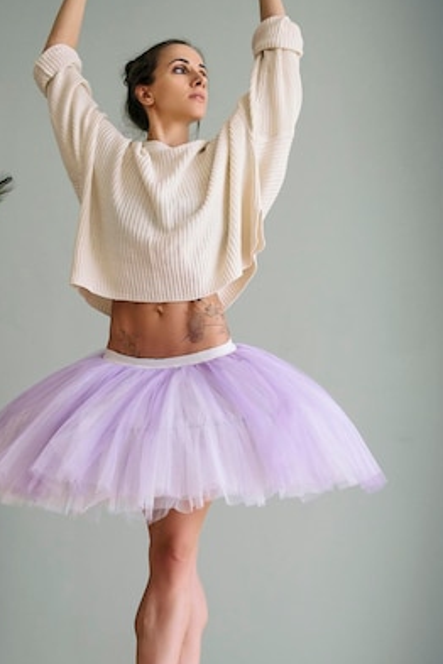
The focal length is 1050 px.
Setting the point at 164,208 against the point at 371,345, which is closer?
the point at 164,208

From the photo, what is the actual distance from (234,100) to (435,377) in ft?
3.54

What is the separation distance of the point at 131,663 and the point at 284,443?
1605 mm

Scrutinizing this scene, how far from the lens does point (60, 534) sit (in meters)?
3.22

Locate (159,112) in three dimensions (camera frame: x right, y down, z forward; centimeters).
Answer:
(-12, -43, 208)

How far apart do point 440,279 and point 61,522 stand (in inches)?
54.4

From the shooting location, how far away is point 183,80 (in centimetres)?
206

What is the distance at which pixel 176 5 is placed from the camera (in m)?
3.50

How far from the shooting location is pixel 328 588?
3.11 meters

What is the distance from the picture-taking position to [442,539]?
310 cm

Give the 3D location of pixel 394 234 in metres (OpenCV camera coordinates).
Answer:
(0.53, -0.30, 3.29)

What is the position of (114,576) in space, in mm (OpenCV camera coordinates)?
(-328, 749, 3170)

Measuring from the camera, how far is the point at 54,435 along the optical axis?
1779mm

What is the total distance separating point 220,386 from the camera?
1844 millimetres

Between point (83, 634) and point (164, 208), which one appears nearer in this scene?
point (164, 208)

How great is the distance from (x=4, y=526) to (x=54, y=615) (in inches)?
12.7

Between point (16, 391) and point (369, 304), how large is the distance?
1138mm

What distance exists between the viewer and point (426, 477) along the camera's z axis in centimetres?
313

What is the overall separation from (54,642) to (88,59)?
6.14ft

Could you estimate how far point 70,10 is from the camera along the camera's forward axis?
206cm
